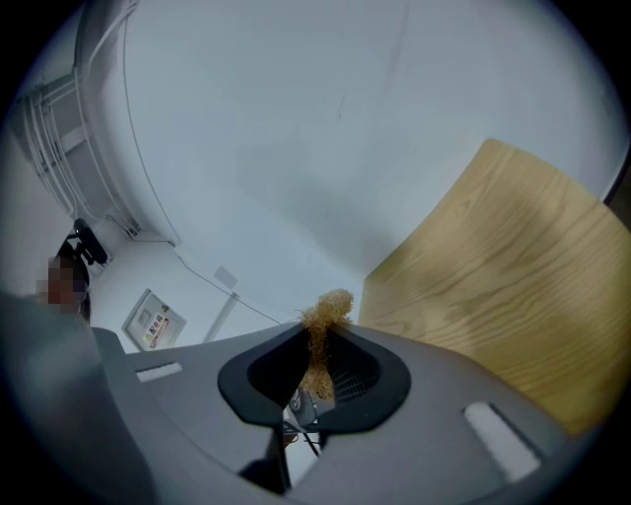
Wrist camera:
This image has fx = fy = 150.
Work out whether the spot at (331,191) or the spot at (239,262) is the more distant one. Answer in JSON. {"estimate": "spot at (239,262)"}
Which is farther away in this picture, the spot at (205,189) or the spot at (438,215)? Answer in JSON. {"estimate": "spot at (205,189)"}
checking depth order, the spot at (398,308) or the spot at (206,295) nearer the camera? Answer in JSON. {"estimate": "spot at (398,308)"}
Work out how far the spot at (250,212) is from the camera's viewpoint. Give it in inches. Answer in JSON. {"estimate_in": 19.6}
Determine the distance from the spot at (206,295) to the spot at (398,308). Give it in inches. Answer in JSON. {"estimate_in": 46.7}
